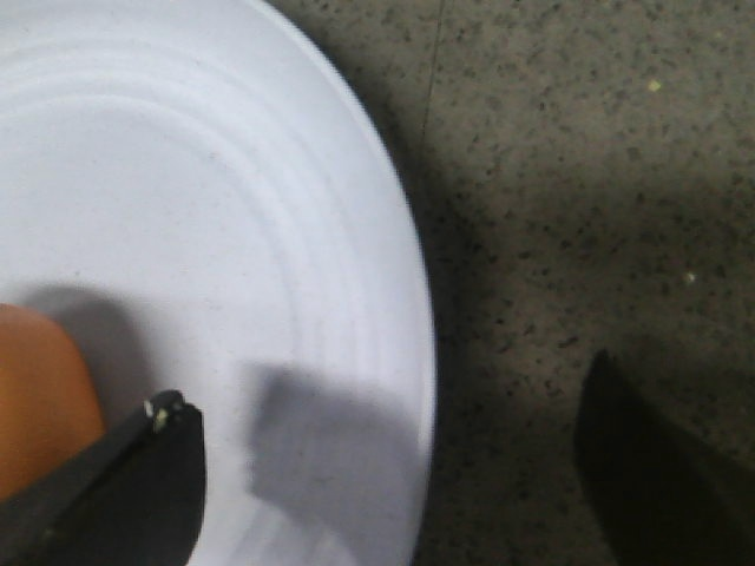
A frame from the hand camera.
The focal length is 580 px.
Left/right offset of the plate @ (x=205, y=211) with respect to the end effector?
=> left by 0.049 metres
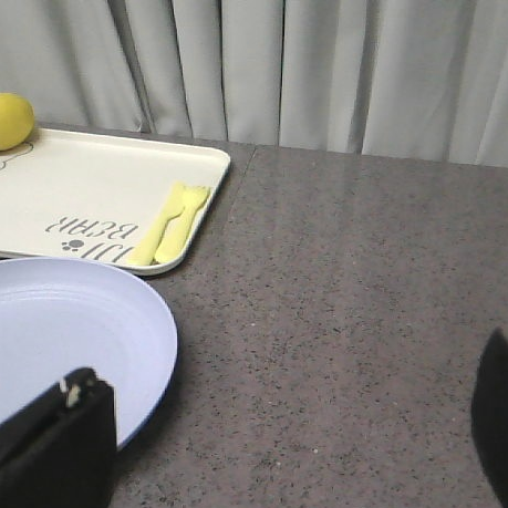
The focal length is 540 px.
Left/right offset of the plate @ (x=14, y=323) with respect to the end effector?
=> left by 0.207 metres
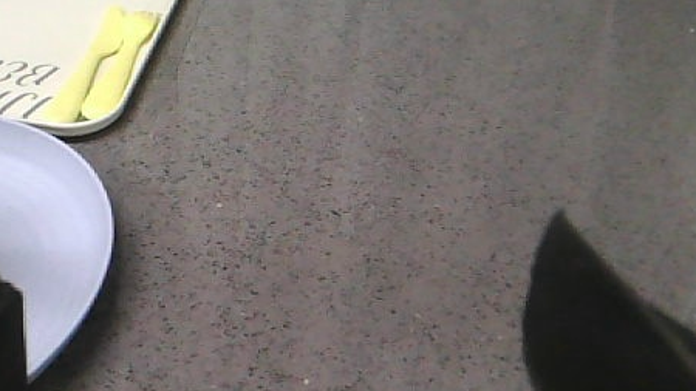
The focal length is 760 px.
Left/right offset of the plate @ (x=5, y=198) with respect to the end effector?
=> left by 0.144 metres
